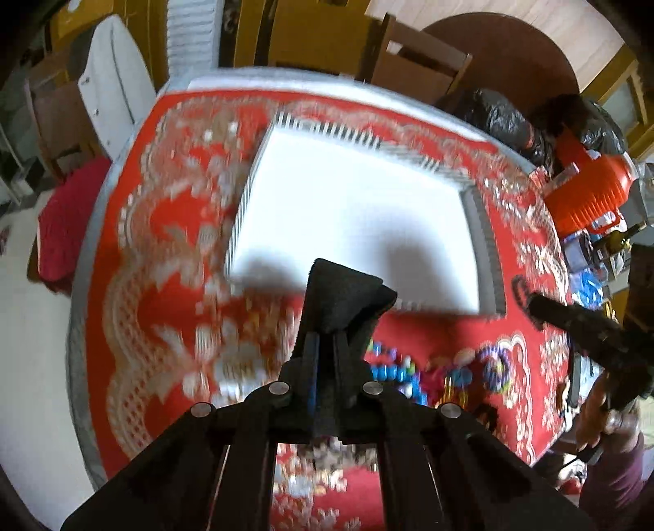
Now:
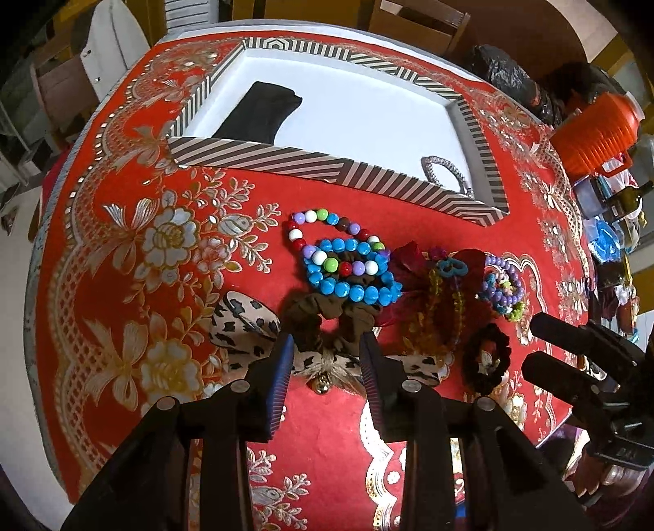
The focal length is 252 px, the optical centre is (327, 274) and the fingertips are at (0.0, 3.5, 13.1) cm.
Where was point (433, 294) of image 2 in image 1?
[446, 397]
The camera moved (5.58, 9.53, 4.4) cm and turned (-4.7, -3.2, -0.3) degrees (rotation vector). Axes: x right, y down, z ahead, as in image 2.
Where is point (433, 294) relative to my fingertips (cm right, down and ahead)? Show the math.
Match in image 1: (446, 397)
Lens distortion: too large to triangulate
Estimated depth ≈ 17.5 cm
Right of the camera ≈ 7.9 cm
Down from the camera ≈ 1.5 cm
Offset = (right, down, depth) - fingertips = (7.9, 1.5, 17.5) - (0.0, 3.5, 13.1) = (7.9, -2.0, 4.4) cm
Would the fingertips close on that exact spot? no
